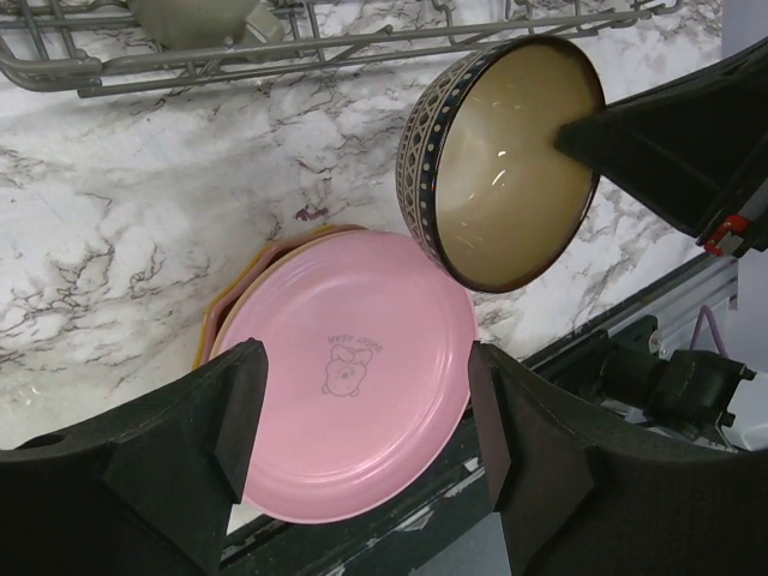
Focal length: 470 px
Is the dish rack at pixel (76, 30) within a radius of 55 cm around the gripper fingertips? -> yes
what sideways move puts the gripper in line with the pink plate at pixel (366, 330)? -> left: 0.8 cm
What side-to-side motion aligns the claw with the brown patterned bowl at pixel (495, 203)? -> right: 6.5 cm
How far does the hand have to reach forward to get level with the brown patterned bowl at pixel (495, 203)? -> around 12.0 cm
The pink plate at pixel (366, 330) — depth? -> around 32.5 cm
